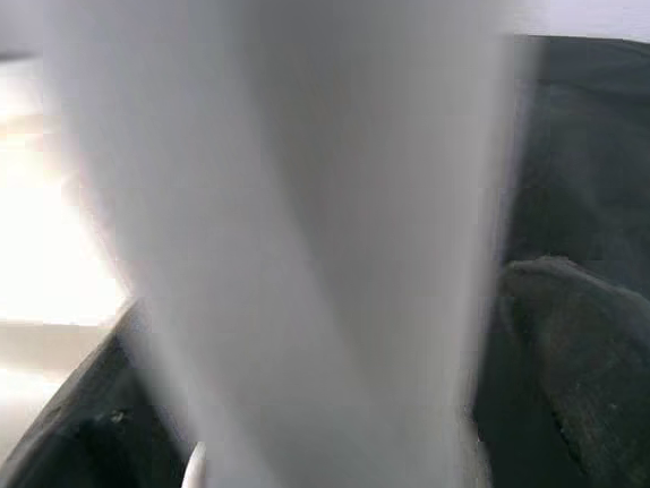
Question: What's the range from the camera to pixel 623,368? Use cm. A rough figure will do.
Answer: 7 cm.

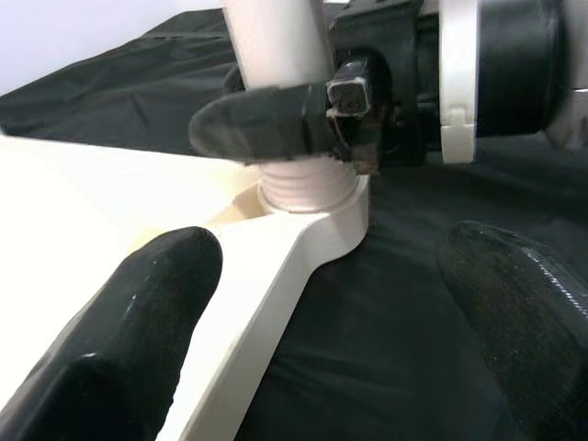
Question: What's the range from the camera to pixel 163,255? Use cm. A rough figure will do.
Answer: 8 cm.

